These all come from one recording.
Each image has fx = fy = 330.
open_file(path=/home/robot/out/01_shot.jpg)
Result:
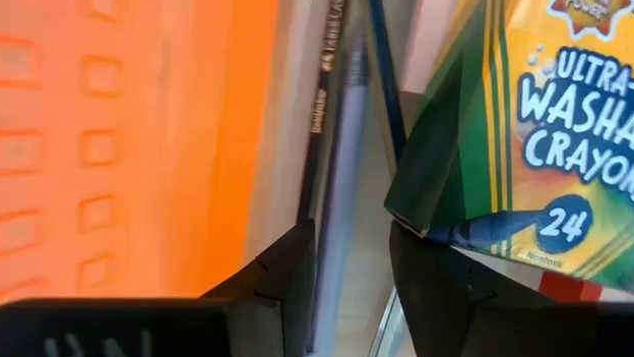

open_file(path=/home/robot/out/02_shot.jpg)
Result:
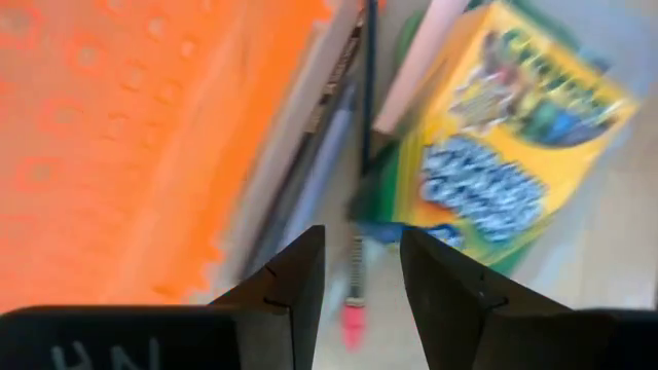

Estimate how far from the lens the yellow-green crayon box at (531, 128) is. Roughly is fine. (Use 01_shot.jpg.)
Looks like 0.08 meters.
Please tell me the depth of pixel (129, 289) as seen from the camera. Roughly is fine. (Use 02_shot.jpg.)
Maybe 0.18 meters.
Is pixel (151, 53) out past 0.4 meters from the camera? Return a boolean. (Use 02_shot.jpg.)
false
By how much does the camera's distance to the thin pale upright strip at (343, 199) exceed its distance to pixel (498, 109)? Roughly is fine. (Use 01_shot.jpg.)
Around 0.05 meters, I think.
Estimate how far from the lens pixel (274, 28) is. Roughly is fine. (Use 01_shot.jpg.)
It's roughly 0.12 meters from the lens.
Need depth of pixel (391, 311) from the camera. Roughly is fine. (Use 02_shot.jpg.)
Depth: 0.18 meters.
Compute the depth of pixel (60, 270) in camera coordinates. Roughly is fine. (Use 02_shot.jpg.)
0.18 meters or so.
